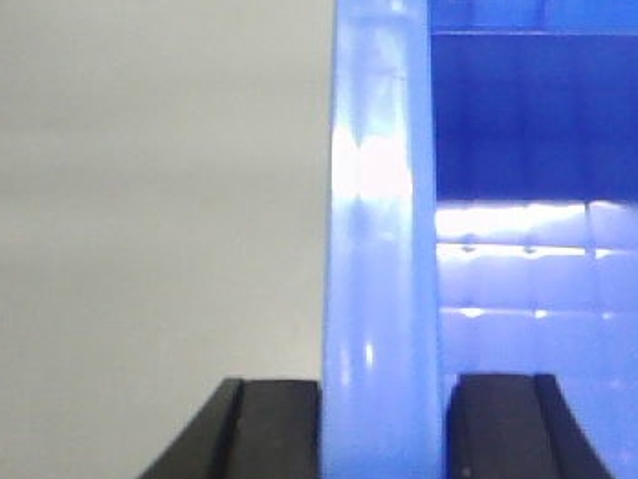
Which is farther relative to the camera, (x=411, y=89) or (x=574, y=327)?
(x=574, y=327)

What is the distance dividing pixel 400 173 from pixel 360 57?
2.3 cm

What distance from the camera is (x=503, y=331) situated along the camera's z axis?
0.937ft

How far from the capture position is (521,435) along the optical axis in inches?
3.94

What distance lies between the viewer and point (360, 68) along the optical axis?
14.1 cm

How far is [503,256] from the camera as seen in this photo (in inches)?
11.69

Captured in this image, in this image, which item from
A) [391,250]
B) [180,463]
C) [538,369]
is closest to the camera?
[180,463]

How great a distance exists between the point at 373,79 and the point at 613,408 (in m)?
0.174

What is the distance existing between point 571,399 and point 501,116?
0.103 m

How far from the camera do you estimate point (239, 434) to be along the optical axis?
0.103 metres

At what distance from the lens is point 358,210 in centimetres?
12.7

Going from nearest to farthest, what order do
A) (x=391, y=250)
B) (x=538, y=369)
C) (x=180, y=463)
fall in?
(x=180, y=463) < (x=391, y=250) < (x=538, y=369)

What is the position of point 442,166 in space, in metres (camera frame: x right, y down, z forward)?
(0.042, -0.025, 0.305)

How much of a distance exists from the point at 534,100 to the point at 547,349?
91 millimetres

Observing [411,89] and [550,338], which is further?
[550,338]

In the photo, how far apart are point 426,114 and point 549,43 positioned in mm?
196

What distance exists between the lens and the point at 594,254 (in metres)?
0.293

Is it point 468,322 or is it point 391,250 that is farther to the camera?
point 468,322

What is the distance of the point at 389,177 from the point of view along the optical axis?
0.130m

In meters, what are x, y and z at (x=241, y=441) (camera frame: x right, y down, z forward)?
(-0.008, 0.022, 0.102)

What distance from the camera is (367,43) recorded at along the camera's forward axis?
0.469 ft

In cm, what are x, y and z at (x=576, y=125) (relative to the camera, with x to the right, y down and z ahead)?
(9.1, -4.0, 31.3)

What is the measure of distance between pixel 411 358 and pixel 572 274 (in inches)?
7.37
